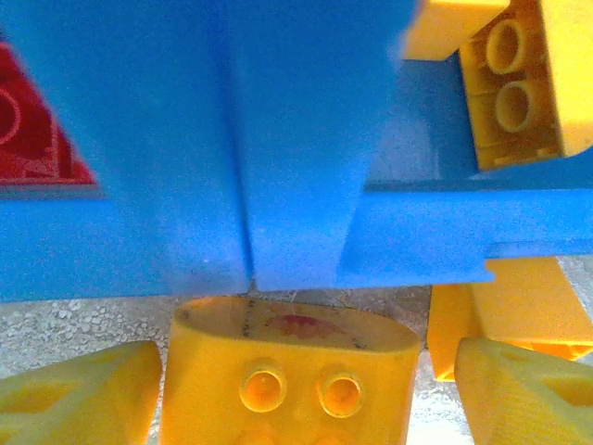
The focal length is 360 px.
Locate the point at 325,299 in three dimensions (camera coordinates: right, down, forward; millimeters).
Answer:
(8, 24, 115)

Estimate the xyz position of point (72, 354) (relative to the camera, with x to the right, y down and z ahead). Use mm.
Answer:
(-69, 40, 109)

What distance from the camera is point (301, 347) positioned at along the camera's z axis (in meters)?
0.081

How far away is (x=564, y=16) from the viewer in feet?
0.264

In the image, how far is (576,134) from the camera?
0.082m

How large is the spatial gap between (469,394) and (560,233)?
0.046 meters

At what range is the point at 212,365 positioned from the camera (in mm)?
79

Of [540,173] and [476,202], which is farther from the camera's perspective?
[540,173]

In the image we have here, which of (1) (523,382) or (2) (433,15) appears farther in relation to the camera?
(2) (433,15)

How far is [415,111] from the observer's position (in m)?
0.112

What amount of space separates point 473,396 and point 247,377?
52 millimetres

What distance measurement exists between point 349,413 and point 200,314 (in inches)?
1.68

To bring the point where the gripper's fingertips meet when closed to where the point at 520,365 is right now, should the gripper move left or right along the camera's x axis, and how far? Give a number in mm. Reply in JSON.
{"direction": "right", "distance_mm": 43}

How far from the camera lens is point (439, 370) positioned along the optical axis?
0.109 meters

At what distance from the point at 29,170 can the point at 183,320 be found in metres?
0.057

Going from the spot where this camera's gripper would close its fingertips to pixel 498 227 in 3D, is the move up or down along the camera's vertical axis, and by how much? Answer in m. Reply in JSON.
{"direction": "up", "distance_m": 0.034}

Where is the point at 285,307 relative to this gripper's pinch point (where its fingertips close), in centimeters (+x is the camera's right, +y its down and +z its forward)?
(-0.6, -1.0, 1.3)

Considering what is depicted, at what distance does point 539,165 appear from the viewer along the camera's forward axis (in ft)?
0.372

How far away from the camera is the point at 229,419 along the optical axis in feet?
0.257

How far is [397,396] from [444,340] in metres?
0.033

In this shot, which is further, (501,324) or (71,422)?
(501,324)

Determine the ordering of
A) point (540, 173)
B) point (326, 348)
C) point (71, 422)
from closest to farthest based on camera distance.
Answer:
point (71, 422)
point (326, 348)
point (540, 173)

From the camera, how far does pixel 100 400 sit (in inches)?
2.68

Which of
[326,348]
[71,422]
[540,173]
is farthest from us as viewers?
[540,173]

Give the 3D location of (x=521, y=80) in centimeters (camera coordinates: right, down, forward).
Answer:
(5.7, -3.7, 9.4)

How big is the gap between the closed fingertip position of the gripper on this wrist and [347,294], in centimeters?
2.9
